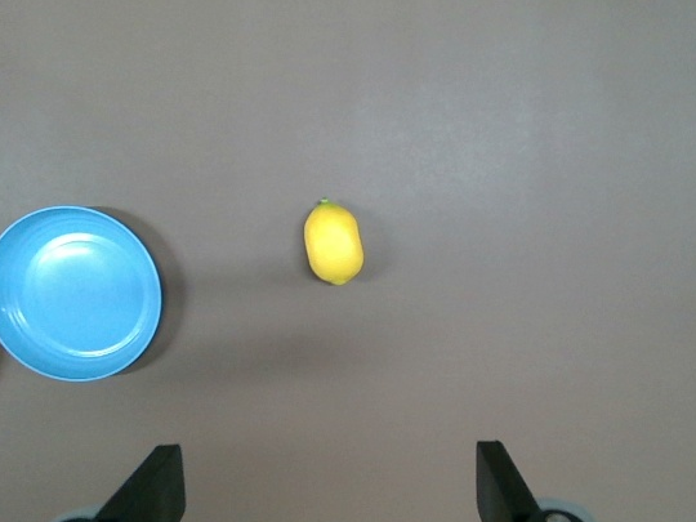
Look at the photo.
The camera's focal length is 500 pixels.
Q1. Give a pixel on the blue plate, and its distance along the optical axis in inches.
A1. (72,293), 22.6 in

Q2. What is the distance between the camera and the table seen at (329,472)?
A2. Approximately 23.4 in.

